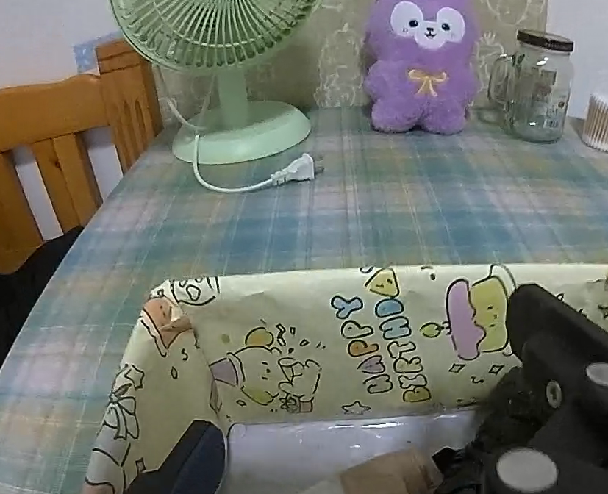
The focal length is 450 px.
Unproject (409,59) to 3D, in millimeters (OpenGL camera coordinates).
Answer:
(116, 224, -493)

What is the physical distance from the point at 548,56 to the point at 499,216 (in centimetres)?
25.2

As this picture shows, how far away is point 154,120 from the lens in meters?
0.62

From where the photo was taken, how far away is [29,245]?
2.479 feet

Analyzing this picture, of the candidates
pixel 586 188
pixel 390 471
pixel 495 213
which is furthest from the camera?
pixel 586 188

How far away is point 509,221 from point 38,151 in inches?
27.18

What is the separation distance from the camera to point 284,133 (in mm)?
521

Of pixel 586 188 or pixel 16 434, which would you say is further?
pixel 586 188

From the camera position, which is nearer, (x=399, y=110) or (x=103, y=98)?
(x=399, y=110)

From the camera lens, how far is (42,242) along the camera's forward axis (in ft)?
2.52

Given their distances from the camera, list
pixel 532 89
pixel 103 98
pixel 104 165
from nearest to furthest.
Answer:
pixel 532 89
pixel 103 98
pixel 104 165

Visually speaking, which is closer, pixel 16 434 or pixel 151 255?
pixel 16 434

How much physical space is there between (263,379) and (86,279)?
23.0cm

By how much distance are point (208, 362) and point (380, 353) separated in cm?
7.3

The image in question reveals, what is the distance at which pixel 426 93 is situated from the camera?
0.50 meters

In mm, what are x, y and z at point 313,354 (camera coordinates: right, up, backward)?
(3, -43, -180)

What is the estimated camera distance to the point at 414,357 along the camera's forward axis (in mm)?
180

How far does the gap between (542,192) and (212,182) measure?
0.33m

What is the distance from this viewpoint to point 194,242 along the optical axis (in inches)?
14.69

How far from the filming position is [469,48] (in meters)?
0.50

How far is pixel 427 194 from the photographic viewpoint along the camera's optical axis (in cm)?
40.8

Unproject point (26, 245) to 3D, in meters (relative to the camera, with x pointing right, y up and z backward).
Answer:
(-0.536, 0.021, -0.755)

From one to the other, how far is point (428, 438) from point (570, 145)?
0.48 meters
